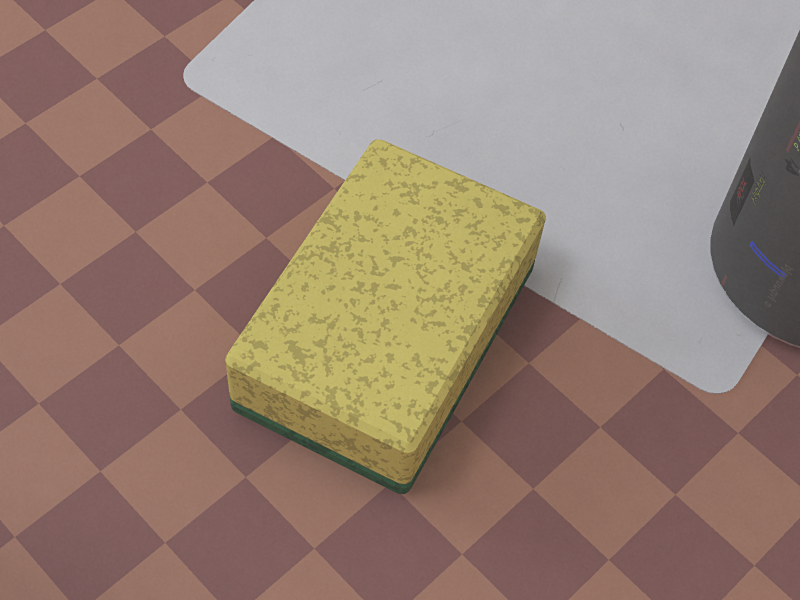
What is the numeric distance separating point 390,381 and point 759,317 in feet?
0.389

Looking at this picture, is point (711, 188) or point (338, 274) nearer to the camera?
point (338, 274)

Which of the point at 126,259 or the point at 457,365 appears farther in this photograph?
the point at 126,259

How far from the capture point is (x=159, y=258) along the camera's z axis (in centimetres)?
41.3

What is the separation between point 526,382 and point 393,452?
0.196 ft

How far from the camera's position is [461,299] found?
37.5 centimetres

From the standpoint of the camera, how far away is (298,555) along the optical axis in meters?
0.366

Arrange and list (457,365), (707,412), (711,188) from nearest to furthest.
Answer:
(457,365)
(707,412)
(711,188)

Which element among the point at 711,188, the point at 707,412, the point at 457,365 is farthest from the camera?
the point at 711,188

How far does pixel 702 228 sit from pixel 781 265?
0.052 m

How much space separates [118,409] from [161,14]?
0.152 meters

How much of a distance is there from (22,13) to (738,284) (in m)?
0.255

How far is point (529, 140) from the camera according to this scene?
44.4 centimetres

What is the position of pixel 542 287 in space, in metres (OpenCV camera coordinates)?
(0.044, -0.004, 0.415)

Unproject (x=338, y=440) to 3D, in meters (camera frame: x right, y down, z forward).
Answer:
(-0.017, 0.038, 0.366)

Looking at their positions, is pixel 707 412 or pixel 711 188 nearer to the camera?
pixel 707 412

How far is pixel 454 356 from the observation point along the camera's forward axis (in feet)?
1.199

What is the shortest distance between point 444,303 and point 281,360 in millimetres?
48

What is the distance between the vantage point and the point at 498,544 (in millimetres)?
370

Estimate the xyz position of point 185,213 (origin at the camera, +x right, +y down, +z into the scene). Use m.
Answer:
(-0.067, -0.027, 0.422)

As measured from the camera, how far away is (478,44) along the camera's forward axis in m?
0.465

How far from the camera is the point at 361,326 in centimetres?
36.9

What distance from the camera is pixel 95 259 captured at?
16.20 inches
